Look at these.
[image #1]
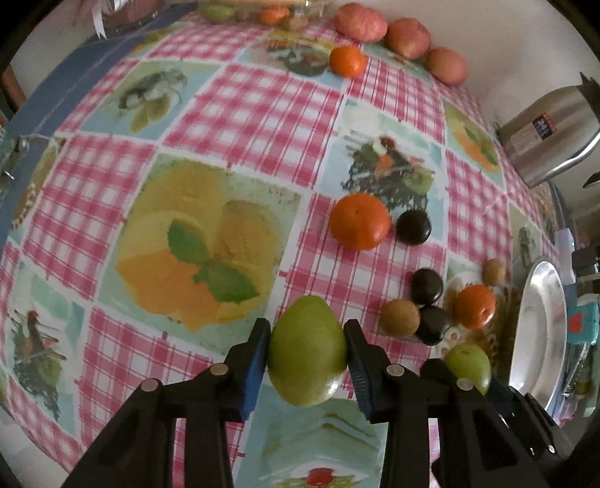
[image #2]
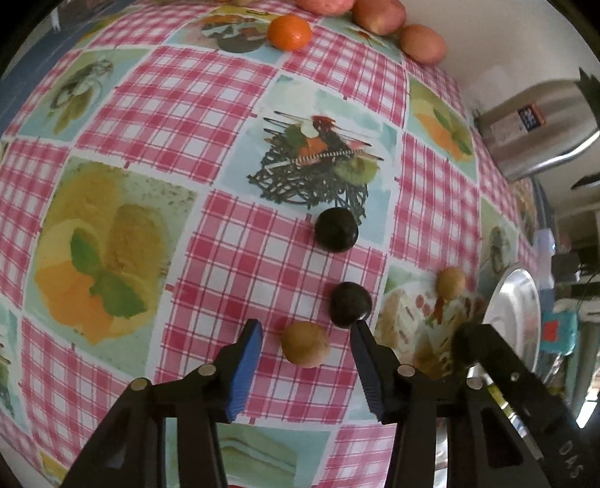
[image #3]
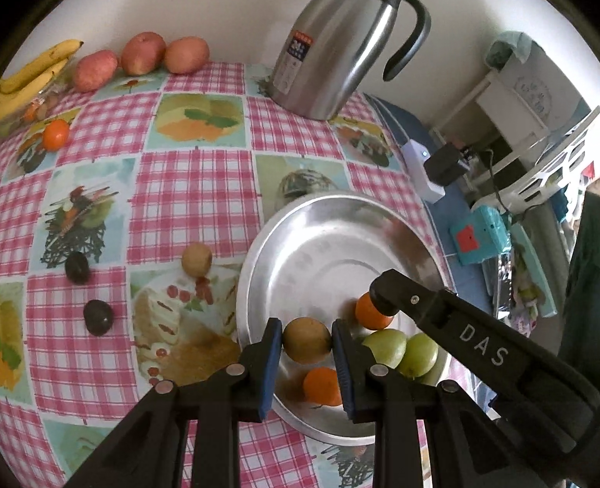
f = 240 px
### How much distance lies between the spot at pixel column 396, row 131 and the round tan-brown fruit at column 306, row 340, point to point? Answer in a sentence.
The distance separating the spot at pixel column 396, row 131 and the round tan-brown fruit at column 306, row 340 is roughly 454 mm.

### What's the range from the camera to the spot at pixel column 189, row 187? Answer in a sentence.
The z-distance from the camera to the spot at pixel column 189, row 187 is 206 mm.

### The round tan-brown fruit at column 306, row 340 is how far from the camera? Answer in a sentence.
The range from the camera to the round tan-brown fruit at column 306, row 340 is 105 mm.

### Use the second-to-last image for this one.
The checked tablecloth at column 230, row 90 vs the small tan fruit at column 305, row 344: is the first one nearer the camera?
nope

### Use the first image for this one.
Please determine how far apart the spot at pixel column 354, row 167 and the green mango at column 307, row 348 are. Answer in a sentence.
distance from the spot at pixel column 354, row 167 to the green mango at column 307, row 348 is roughly 140 mm

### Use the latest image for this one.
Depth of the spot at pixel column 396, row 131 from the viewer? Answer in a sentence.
The spot at pixel column 396, row 131 is at a depth of 414 mm.

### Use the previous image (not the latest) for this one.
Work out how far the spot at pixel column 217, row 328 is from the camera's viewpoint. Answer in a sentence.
The camera is separated from the spot at pixel column 217, row 328 by 119 mm.

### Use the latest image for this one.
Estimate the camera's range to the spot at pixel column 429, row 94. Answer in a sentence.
The distance between the camera and the spot at pixel column 429, row 94 comes out to 457 mm.

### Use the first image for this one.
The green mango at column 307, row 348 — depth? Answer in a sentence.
The green mango at column 307, row 348 appears at a camera distance of 94 mm.

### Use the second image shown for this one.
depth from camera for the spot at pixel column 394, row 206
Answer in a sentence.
The picture puts the spot at pixel column 394, row 206 at a depth of 170 mm.

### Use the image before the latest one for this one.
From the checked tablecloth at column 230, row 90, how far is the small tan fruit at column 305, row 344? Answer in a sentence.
The actual distance between the checked tablecloth at column 230, row 90 and the small tan fruit at column 305, row 344 is close to 179 mm.

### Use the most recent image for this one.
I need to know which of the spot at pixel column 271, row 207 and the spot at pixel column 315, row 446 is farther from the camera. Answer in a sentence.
As for the spot at pixel column 271, row 207 and the spot at pixel column 315, row 446, the farther away is the spot at pixel column 271, row 207.

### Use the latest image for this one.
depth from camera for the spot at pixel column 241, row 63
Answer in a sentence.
The camera is separated from the spot at pixel column 241, row 63 by 332 mm.

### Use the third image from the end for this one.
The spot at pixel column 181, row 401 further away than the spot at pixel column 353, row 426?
nope

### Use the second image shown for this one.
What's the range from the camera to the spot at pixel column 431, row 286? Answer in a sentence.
The picture puts the spot at pixel column 431, row 286 at a depth of 168 mm.

